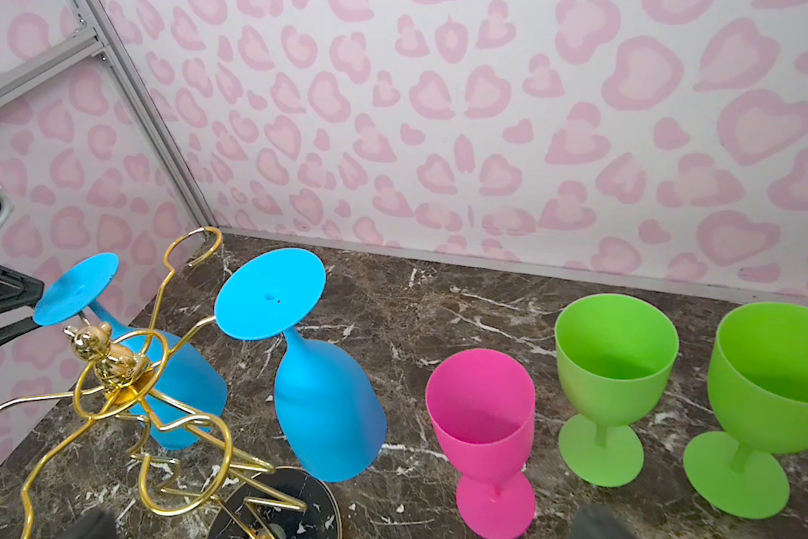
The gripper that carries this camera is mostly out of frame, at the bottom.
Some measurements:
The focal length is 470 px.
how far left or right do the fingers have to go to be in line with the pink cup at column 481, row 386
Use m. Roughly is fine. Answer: right 0.12
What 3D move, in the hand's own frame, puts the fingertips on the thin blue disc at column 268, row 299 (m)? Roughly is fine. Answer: left 0.04; down 0.07; forward 0.20
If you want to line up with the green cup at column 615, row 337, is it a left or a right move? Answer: right
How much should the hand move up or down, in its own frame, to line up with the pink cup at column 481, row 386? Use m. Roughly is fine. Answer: down 0.18
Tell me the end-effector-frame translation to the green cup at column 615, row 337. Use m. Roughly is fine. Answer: right 0.24; down 0.14; forward 0.27
